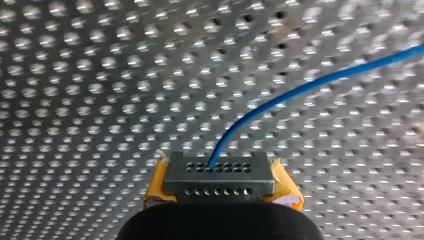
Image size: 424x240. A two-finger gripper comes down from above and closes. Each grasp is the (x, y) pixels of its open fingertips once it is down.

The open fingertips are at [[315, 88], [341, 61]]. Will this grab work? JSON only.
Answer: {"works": false, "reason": "slips"}

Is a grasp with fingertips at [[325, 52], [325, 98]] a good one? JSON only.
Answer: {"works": true}

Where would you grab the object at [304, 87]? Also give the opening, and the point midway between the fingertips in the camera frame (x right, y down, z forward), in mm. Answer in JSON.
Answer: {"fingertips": [[323, 95], [328, 55]], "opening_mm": 29, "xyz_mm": [72, -33, 195]}

